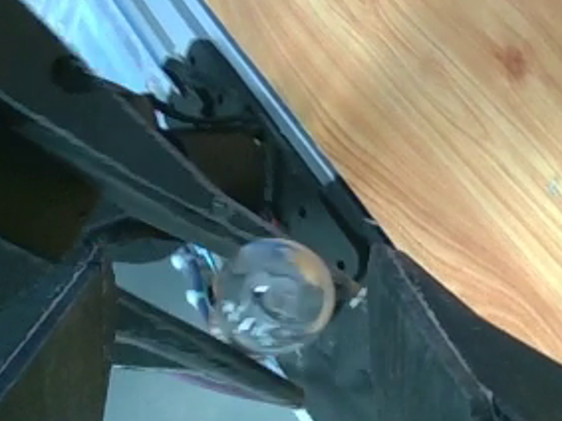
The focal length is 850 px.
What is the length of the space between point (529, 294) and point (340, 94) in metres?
0.150

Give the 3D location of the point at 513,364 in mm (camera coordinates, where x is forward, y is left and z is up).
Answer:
(93, -24, -16)

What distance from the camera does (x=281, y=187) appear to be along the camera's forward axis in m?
0.498

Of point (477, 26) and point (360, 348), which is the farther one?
point (360, 348)

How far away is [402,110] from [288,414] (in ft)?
0.660

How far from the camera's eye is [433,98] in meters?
0.416

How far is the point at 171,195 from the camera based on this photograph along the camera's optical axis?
182mm

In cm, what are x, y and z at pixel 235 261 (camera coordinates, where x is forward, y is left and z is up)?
(18.6, 1.0, -1.1)

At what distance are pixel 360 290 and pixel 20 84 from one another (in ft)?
1.048

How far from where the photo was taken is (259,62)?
0.517m

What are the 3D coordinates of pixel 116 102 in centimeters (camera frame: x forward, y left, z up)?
(18.0, 3.5, 2.3)

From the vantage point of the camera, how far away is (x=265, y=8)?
0.508 metres

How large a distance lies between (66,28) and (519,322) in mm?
477

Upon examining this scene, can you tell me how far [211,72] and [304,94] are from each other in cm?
8.3

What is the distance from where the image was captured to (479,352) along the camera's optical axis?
9.5 centimetres

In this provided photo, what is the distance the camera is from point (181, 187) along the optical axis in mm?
183

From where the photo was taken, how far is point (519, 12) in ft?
1.226

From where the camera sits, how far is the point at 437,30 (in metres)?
0.410

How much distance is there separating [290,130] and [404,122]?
8.7 cm
